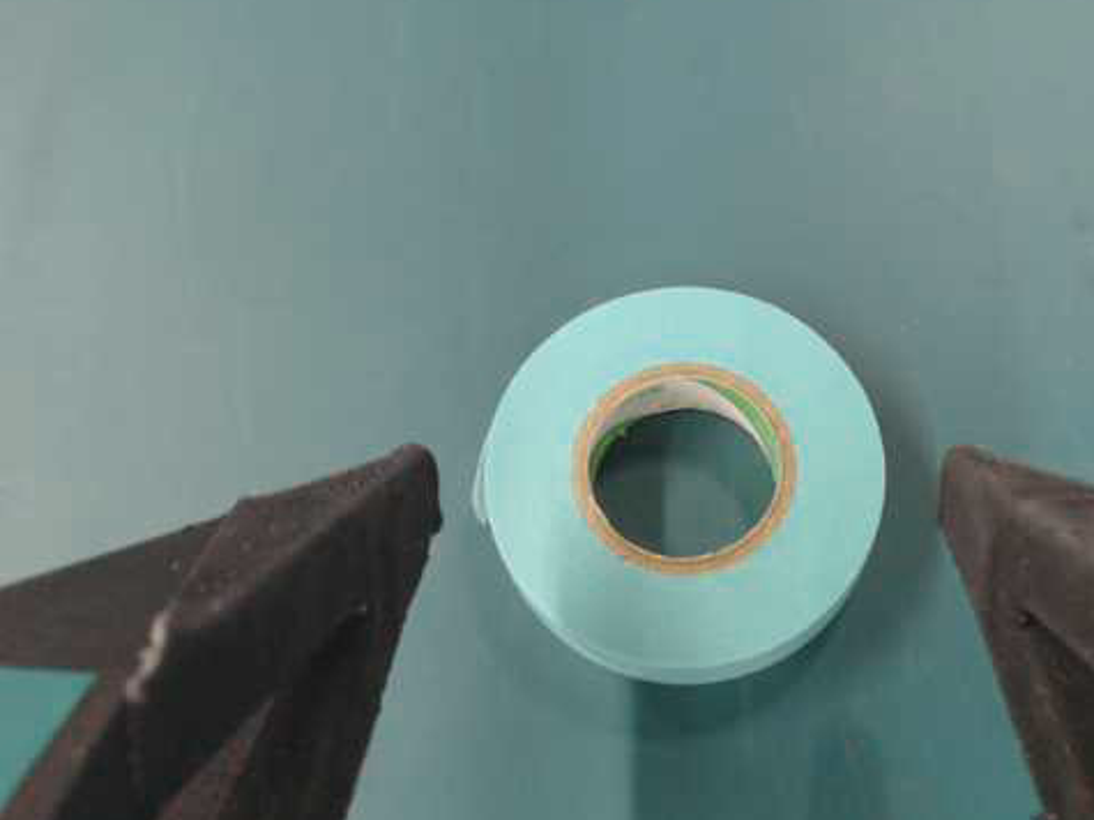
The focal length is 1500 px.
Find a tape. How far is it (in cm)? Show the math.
Location: (657, 616)
Edge pixels: (544, 342), (824, 622)
Apparent size = √((824 - 544)² + (622 - 342)²) = 396 px
Actual size ≈ 5.4 cm
Depth = focal length × actual size / apparent size = 1500 × 5.4 / 396 = 20.5 cm
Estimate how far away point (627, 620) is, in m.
0.193
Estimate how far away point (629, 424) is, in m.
0.213
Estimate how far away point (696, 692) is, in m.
0.200
